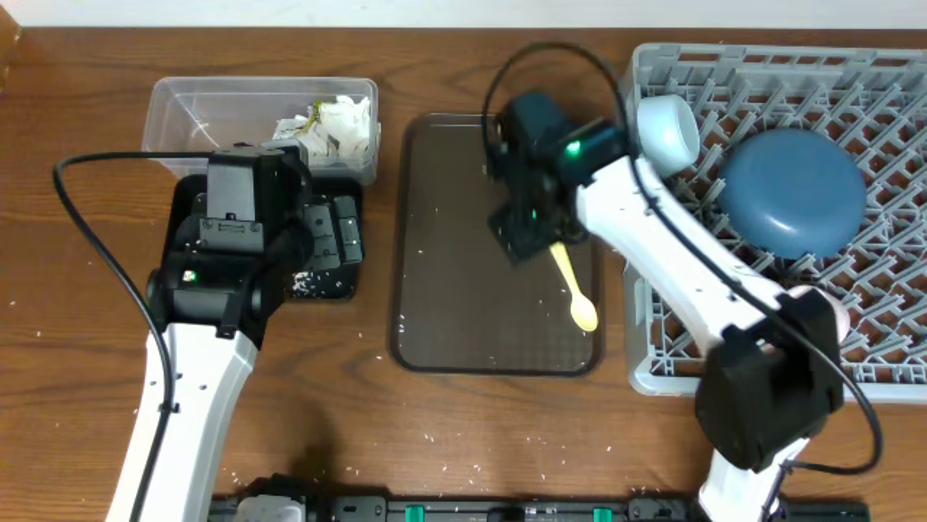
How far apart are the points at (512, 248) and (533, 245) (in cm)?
3.0
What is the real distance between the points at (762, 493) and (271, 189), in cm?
49.4
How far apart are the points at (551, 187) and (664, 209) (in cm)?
10.2
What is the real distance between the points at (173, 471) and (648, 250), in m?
0.370
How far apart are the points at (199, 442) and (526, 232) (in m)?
0.423
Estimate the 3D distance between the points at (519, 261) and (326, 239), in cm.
23.1
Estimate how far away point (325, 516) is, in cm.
73.3
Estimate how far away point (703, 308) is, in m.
0.475
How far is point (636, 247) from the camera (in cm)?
53.0
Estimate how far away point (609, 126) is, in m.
0.585
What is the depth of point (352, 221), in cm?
65.9
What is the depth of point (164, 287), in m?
0.473
